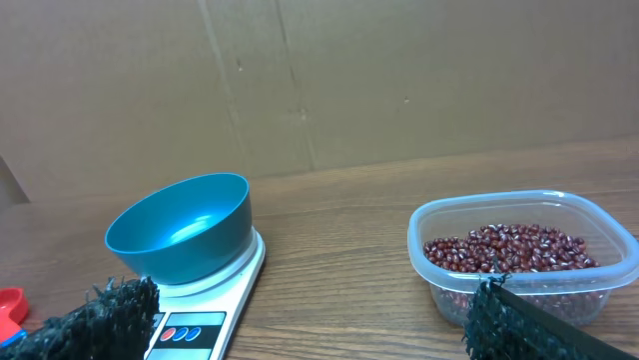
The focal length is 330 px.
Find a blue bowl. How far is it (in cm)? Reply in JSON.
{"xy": [183, 224], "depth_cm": 45.0}
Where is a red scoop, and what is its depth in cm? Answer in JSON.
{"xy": [18, 311], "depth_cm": 40.7}
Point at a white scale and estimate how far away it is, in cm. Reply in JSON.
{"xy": [196, 321], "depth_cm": 32.5}
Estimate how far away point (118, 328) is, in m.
0.076
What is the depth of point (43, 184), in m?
0.836
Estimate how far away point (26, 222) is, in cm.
74.2
